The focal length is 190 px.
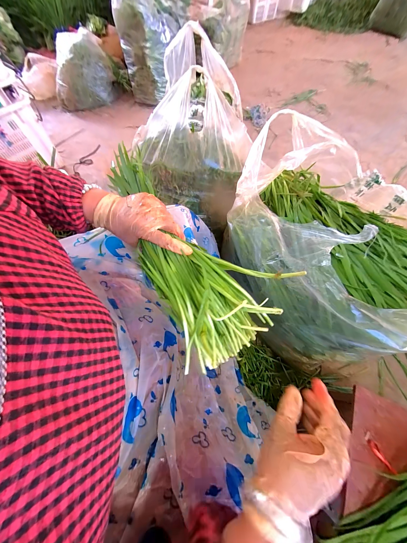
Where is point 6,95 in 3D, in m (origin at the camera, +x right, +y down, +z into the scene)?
(-0.932, -0.834, 0.921)

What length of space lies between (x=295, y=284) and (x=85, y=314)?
0.38m

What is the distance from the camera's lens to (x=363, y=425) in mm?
401

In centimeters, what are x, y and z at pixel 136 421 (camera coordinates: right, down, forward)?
(-9.3, 20.8, 26.9)

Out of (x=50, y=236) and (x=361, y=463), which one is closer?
(x=50, y=236)

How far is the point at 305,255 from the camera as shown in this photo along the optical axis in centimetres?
43.0

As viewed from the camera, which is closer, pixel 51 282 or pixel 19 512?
pixel 19 512

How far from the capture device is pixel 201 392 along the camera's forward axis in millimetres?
383

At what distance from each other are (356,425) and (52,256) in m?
0.62

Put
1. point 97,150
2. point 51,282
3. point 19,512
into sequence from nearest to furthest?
point 19,512
point 51,282
point 97,150

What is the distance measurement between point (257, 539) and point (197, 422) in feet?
0.50

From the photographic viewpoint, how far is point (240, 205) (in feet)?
1.61

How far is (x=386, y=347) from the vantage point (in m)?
0.37

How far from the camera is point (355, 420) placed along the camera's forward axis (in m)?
0.41

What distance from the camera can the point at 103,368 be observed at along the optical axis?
0.20 meters

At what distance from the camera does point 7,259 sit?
17.3 cm

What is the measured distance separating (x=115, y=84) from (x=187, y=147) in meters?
1.78

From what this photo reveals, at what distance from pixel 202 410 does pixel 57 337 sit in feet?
1.00

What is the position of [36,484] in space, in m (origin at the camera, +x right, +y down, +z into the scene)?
(-0.106, 0.135, 0.123)

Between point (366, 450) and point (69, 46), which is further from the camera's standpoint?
point (69, 46)

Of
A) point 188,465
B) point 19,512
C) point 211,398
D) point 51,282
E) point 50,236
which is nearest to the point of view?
point 19,512

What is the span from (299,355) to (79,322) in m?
0.59

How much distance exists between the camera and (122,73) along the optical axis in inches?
61.37
